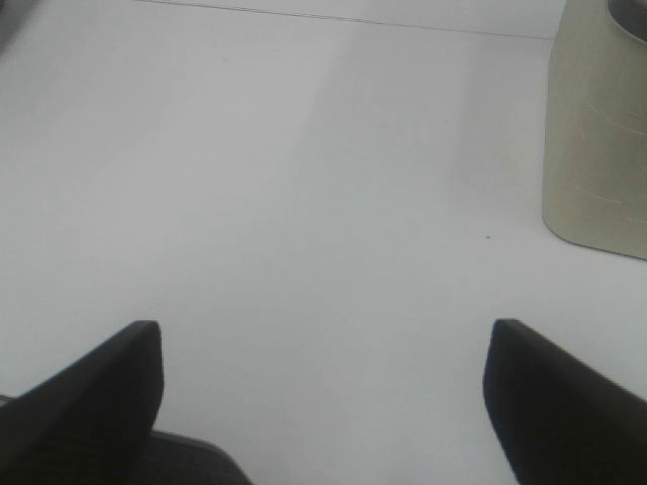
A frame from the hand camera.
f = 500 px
How much distance separates the camera from the spot at pixel x=189, y=120?
=> ~21.7in
How far from the camera would you say the container located at x=598, y=132 is?
=> ~14.3in
What's the straight distance from the container located at x=598, y=132 over to the spot at pixel x=175, y=29?
=> ~20.9in
Which one is closer up, the spot at pixel x=315, y=16 or the spot at pixel x=68, y=196?
=> the spot at pixel x=68, y=196
need distance the spot at pixel x=256, y=105 to the spot at pixel x=104, y=413
=> ~20.0in
I'm wondering how far the spot at pixel x=315, y=16 is from the spot at pixel x=189, y=120.
=> ~10.3in
